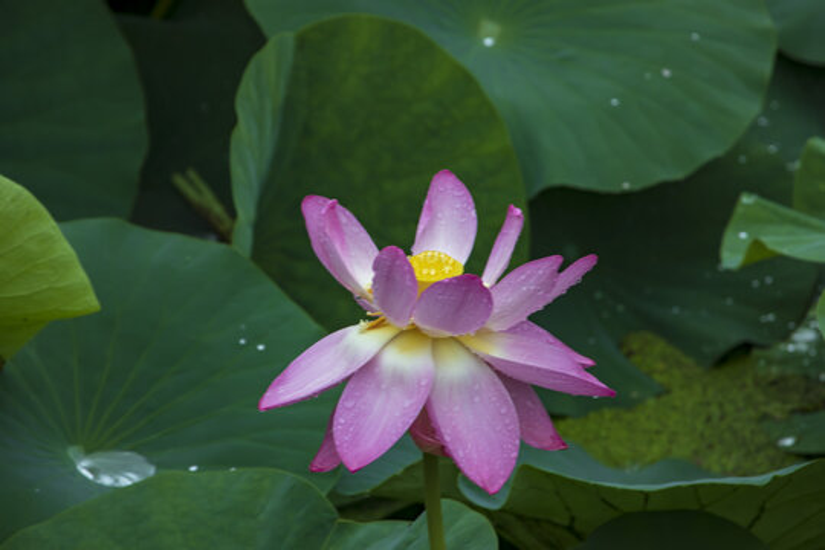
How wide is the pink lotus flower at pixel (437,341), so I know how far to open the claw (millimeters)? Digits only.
185

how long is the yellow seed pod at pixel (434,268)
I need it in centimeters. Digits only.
2.8

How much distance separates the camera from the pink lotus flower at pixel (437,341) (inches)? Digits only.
31.2

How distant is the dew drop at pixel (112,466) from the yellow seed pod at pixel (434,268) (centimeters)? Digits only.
37.6

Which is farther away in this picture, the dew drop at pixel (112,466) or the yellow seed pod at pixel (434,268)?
dew drop

